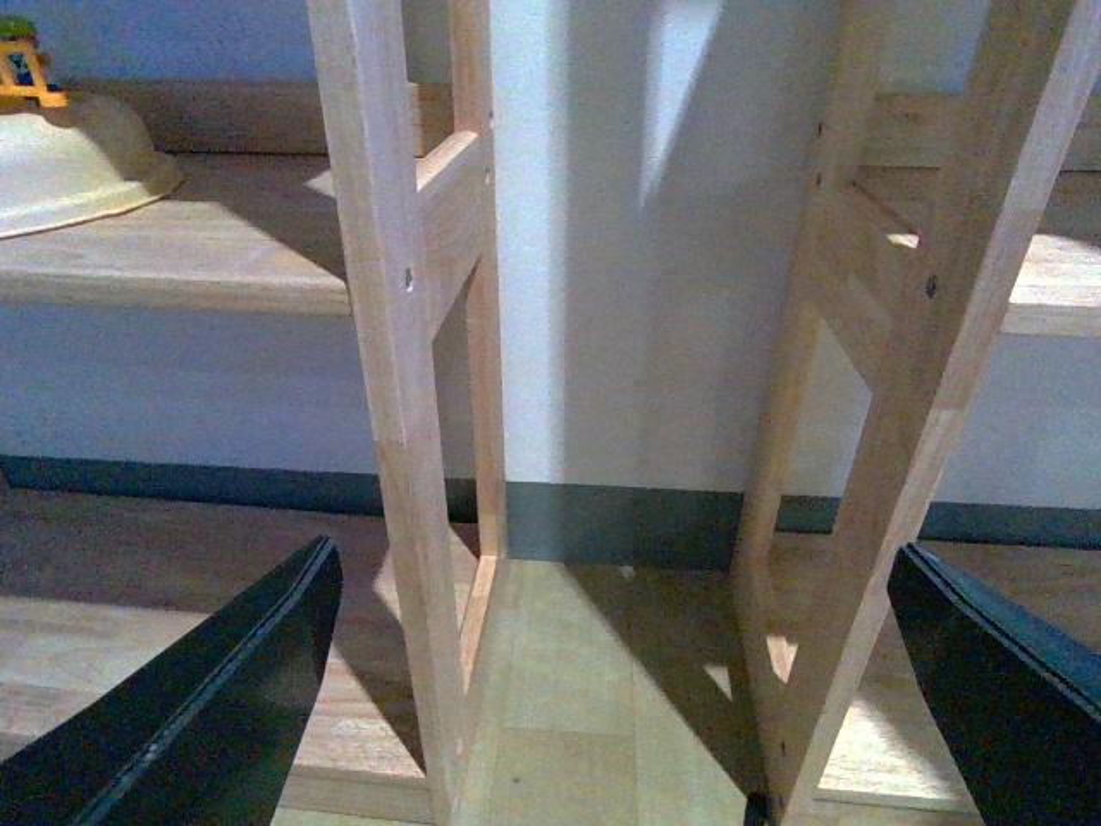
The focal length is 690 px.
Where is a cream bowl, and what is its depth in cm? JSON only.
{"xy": [71, 166], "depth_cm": 38.4}
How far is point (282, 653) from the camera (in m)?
0.081
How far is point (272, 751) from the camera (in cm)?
8.1
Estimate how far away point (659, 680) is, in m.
0.676
